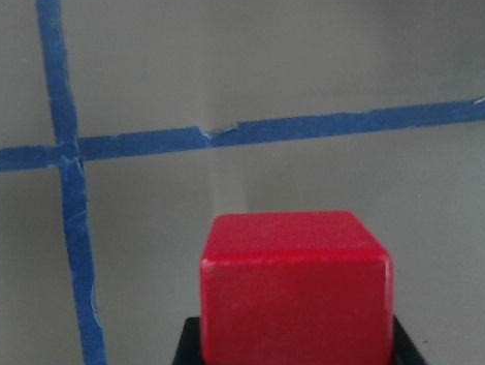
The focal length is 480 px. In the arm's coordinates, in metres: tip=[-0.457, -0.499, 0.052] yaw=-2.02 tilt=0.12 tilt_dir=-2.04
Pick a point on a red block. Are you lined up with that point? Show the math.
Red block: at (296, 312)
Spot straight below the gripper: (288, 341)
Gap right in the image: about -0.003 m
Gap up in the image: about 0.023 m
Image right, in the arm's axes = (cos(yaw), sin(yaw)) = (cos(-2.02), sin(-2.02)) = (-0.434, -0.901)
Image up, in the arm's axes = (-sin(yaw), cos(yaw)) = (0.901, -0.434)
Move = gap right * image right + gap up * image up = -0.003 * (-0.434, -0.901) + 0.023 * (0.901, -0.434) = (0.022, -0.007) m
Goal = tip + move = (-0.457, -0.499) + (0.022, -0.007) = (-0.435, -0.506) m
Length of the move = sqrt(0.022^2 + (-0.007)^2) = 0.023 m
Lined up (within 0.02 m)? 0.023 >= 0.02, so no
